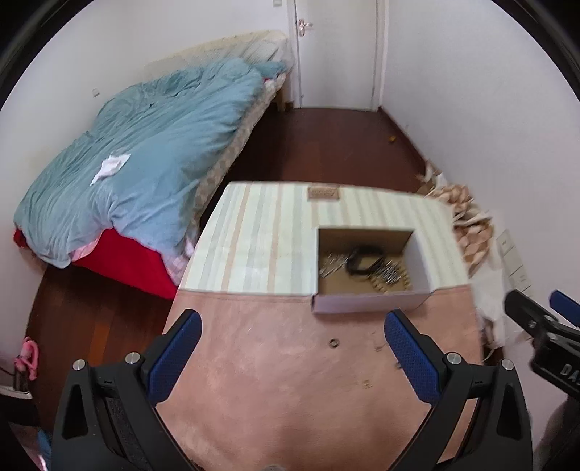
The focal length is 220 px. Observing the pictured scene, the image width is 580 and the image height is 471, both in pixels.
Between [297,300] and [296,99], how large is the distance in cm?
237.6

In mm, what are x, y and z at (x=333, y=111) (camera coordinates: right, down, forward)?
(449, -1422, 2021)

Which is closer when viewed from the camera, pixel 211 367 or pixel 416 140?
pixel 211 367

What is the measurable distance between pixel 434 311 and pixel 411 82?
69.02 inches

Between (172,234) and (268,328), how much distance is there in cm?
28.8

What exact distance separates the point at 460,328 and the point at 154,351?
0.433 m

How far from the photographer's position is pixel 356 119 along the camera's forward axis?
1.867m

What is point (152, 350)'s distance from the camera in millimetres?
69

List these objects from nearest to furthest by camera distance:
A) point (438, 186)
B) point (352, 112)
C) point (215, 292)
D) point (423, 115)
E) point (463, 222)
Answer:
point (215, 292), point (463, 222), point (438, 186), point (423, 115), point (352, 112)

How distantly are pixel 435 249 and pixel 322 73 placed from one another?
222.8cm

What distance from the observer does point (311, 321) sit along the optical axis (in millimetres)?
333

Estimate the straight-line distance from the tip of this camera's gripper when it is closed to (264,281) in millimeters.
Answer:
255

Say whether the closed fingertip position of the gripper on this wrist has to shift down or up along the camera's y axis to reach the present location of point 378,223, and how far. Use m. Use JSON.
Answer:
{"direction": "up", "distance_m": 0.083}

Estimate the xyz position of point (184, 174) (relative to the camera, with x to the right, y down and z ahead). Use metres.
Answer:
(-0.243, -0.162, 0.448)

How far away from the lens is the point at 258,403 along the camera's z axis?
0.256m

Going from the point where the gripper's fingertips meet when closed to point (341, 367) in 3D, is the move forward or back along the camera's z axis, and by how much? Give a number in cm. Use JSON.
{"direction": "forward", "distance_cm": 15.4}

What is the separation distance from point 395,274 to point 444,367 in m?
0.333

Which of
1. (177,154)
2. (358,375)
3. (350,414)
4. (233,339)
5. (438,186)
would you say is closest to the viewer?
(350,414)

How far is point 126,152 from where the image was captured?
0.419 m

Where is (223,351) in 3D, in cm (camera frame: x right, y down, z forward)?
(-10.6, 16.5, 30.7)

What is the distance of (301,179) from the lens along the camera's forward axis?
1.279 meters

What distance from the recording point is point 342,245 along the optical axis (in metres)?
0.383

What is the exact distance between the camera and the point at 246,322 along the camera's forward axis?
0.335 metres

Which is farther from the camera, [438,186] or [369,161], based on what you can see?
[369,161]

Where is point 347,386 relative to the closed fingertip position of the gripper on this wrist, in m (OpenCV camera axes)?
(0.081, 0.167, 0.135)

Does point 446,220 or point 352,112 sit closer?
point 446,220

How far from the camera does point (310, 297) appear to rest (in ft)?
1.172
